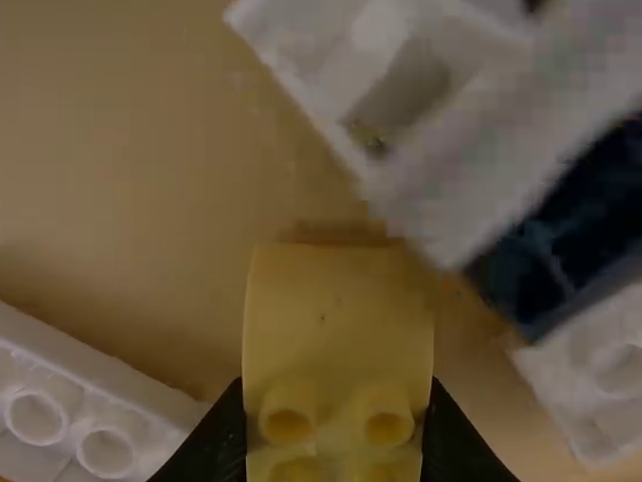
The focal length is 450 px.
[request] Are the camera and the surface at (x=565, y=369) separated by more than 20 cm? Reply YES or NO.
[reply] NO
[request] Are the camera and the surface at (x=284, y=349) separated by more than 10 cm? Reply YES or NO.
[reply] NO
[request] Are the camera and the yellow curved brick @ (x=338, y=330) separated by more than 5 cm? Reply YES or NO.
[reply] YES
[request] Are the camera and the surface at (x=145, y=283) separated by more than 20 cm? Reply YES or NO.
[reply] NO
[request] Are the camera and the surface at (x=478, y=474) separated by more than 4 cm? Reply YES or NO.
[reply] YES
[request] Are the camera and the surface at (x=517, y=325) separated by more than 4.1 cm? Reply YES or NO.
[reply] YES
